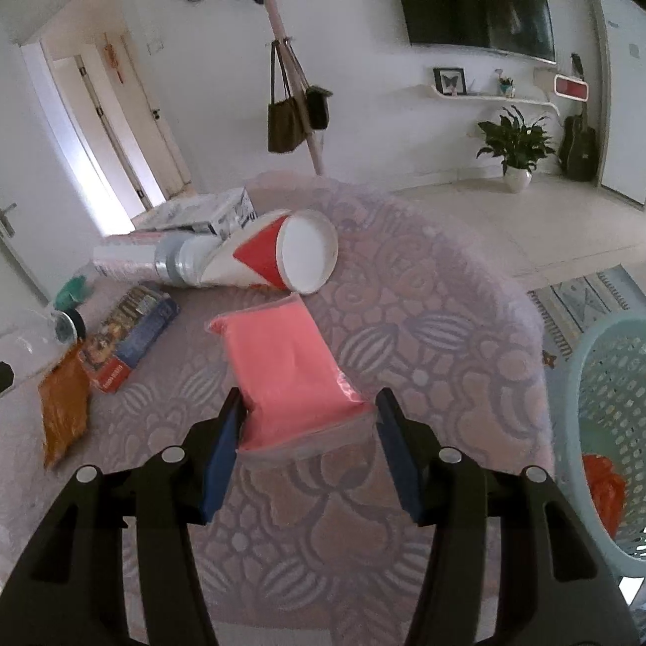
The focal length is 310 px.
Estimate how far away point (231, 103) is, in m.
1.192
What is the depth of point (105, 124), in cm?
194.0
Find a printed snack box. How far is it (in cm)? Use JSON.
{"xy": [130, 338], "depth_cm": 19.2}
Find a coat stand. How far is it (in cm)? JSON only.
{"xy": [299, 100], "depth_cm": 106.6}
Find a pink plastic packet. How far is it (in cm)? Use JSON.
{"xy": [286, 373], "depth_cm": 11.2}
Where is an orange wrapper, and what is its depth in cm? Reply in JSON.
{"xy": [63, 403], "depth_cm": 18.5}
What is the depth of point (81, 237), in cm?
137.1
